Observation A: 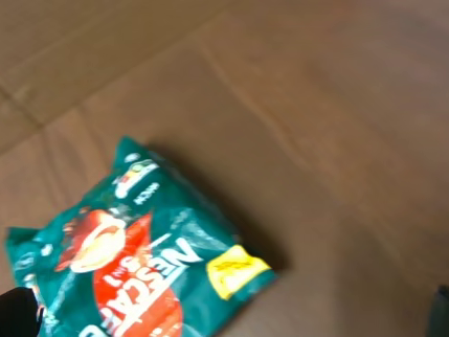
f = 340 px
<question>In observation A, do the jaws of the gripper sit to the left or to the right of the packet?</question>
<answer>right</answer>
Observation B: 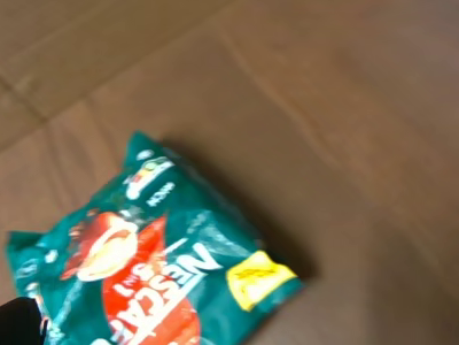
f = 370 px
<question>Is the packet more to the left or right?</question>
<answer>left</answer>
